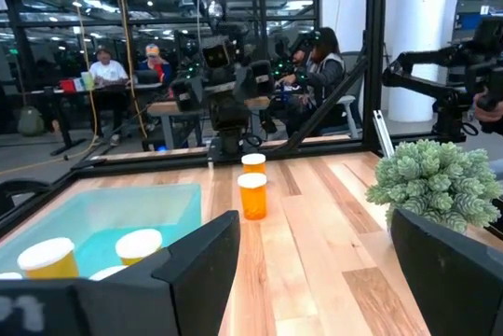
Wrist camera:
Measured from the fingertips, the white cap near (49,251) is 33 cm away.
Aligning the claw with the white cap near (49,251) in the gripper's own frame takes 26 cm left and 13 cm down.
